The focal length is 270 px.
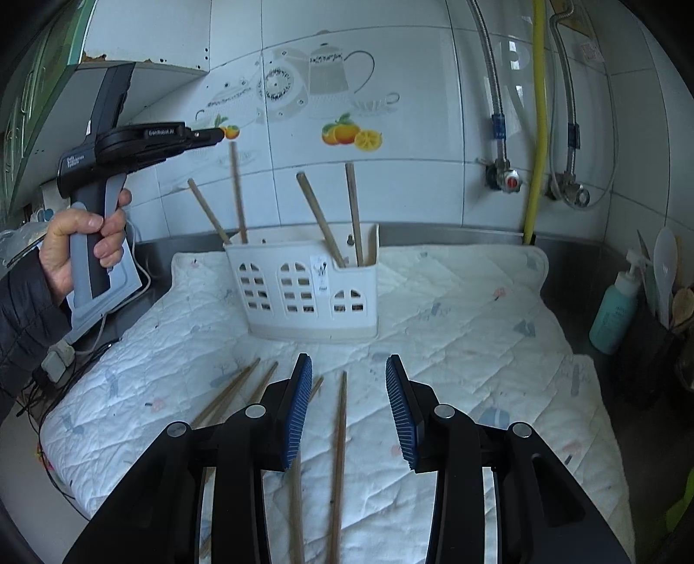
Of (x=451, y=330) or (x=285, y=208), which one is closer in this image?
(x=451, y=330)

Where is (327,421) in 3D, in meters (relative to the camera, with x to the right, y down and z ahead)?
(-0.019, 0.127, 0.246)

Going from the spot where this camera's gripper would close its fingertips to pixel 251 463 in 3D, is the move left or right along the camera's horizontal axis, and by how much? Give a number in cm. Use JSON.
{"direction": "left", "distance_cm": 2.5}

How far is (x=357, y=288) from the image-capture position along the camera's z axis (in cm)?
31.8

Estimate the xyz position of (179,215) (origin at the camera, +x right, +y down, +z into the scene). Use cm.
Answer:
(-39.8, -18.9, 52.7)

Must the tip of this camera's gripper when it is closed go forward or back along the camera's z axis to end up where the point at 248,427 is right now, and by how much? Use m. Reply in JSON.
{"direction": "back", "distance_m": 0.061}

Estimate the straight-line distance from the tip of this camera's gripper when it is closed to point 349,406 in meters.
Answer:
0.16

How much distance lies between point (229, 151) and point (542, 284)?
641 millimetres

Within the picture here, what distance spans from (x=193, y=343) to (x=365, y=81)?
1.641 feet

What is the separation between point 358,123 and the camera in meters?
0.37

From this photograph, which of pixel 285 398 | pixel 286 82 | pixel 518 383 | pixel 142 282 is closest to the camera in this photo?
pixel 285 398

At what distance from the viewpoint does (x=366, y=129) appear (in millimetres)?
370

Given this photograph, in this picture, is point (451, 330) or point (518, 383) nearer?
point (518, 383)

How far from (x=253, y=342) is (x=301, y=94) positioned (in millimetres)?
413

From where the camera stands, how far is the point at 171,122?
156 millimetres

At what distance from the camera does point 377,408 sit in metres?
0.26

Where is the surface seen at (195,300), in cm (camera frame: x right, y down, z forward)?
(-30.9, 1.2, 48.6)

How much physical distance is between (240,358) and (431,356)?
25.2 centimetres

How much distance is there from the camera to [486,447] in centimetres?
6.3

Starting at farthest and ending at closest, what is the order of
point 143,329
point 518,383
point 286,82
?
point 143,329, point 286,82, point 518,383

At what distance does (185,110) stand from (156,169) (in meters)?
0.17

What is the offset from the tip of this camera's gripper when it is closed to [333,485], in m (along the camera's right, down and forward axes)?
(-0.012, 0.125, 0.056)

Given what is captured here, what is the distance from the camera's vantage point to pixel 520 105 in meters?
0.28

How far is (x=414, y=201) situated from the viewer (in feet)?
1.37

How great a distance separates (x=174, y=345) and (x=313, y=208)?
323 mm

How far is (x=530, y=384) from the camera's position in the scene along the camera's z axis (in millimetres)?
243

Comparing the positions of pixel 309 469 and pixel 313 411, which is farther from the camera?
pixel 313 411
